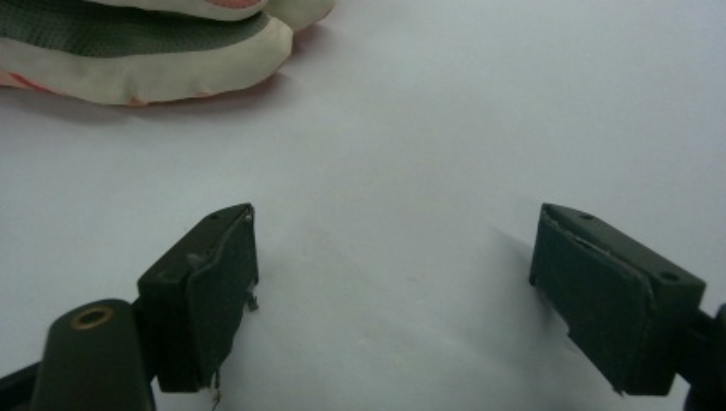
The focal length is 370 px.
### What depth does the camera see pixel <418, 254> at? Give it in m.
0.108 m

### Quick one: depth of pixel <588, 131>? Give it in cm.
12.9 cm

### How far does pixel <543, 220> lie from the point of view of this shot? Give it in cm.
8.5 cm

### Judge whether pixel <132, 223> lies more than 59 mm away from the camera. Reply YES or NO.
YES

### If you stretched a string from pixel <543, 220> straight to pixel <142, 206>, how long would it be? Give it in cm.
11.3 cm

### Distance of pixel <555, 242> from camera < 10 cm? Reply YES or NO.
YES

